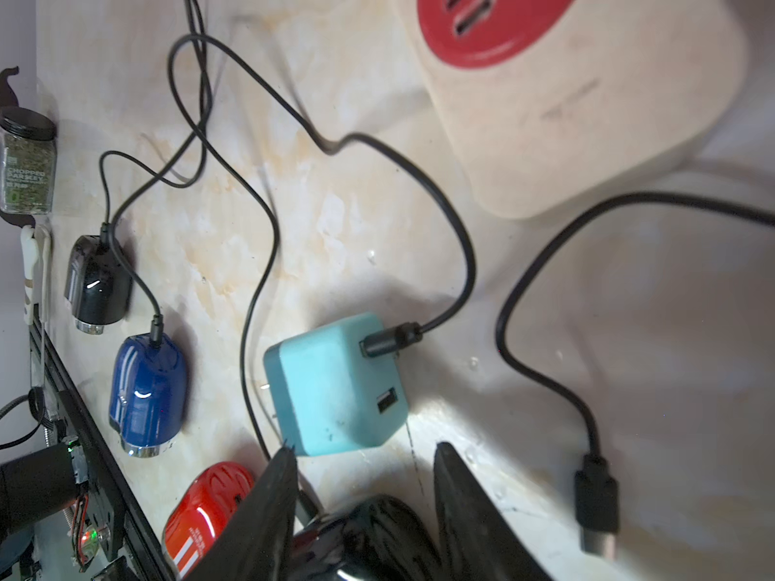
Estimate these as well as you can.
If this image were rotated a full 360 degrees, on which side of the plug near <594, 482> would the teal adapter near <339, 396> be, right or left? left
If the plug near <594, 482> and the teal adapter near <339, 396> are sorted by x with reverse=True, which ends up last, the teal adapter near <339, 396> or the plug near <594, 482>? the teal adapter
